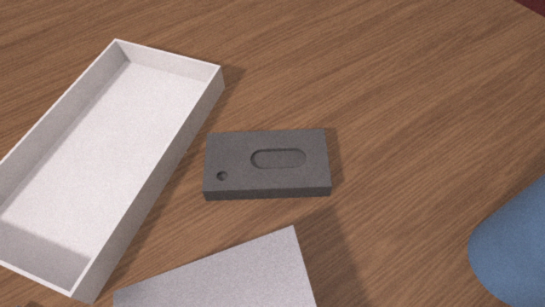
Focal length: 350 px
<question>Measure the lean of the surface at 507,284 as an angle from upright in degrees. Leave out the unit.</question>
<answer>0</answer>
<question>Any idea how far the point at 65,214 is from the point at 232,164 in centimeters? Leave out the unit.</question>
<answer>12.6</answer>
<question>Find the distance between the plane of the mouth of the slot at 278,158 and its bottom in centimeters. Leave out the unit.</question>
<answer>0.4</answer>
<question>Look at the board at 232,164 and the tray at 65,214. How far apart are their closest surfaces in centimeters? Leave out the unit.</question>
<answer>1.6</answer>
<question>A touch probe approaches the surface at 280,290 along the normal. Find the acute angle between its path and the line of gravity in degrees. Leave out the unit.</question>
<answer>19</answer>
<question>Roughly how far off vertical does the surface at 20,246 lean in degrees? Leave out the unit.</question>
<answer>90</answer>
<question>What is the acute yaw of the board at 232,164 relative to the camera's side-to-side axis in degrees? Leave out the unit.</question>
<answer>2</answer>
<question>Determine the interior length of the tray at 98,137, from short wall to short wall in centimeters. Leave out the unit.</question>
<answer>19.2</answer>
